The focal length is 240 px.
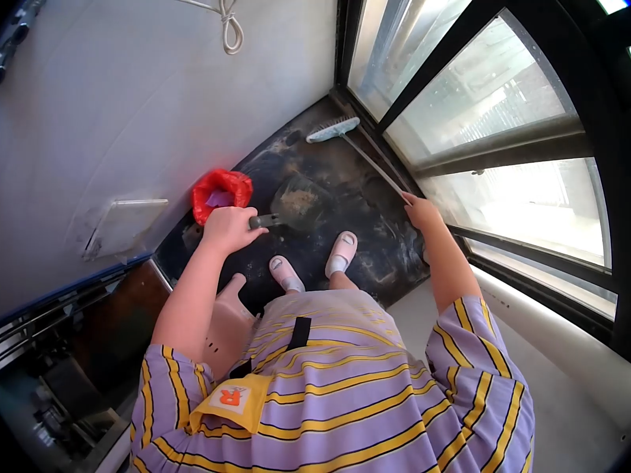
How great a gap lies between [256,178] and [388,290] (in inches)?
40.04

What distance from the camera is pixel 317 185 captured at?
128.1cm

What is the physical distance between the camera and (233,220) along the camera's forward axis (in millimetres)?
450

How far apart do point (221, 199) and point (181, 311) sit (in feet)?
3.28

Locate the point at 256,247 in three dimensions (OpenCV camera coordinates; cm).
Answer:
(-35.3, 6.9, 143.2)

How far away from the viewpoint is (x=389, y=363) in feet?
0.90

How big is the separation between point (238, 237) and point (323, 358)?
277 millimetres

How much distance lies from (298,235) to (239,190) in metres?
0.45

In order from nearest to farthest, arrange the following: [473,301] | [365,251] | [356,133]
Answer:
[473,301]
[356,133]
[365,251]

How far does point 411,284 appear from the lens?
1379 mm

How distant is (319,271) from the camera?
1371mm

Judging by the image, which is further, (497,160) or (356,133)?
(356,133)

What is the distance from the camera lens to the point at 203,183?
1.04 metres

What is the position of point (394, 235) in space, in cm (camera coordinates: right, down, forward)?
(44.4, -0.2, 133.2)

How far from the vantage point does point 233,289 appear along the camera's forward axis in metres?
1.25

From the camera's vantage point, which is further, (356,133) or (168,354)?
(356,133)

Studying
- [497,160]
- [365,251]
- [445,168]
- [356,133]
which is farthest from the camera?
[365,251]

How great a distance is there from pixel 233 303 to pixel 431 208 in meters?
1.02

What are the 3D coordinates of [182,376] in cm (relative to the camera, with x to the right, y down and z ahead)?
(-17.9, 18.9, 25.2)

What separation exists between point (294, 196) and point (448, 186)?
0.78 metres

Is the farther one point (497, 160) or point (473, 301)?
point (497, 160)

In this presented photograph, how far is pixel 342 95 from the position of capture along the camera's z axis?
42.07 inches

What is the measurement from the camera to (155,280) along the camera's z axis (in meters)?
1.46
